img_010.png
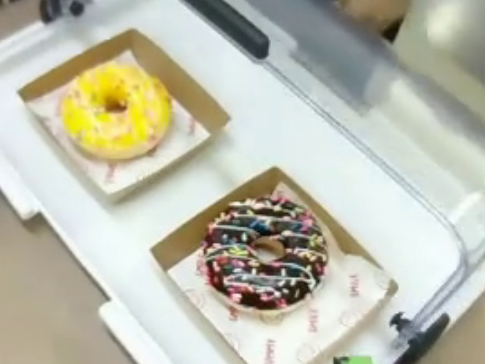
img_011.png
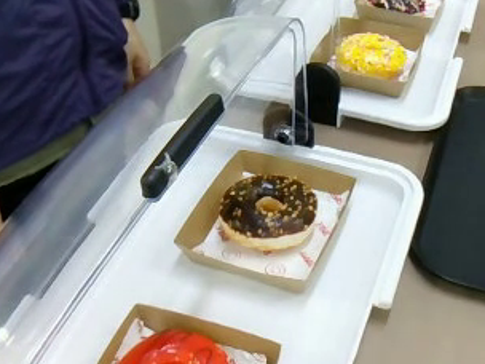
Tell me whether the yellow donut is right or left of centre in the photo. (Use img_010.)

left

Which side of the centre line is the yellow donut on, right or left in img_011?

right

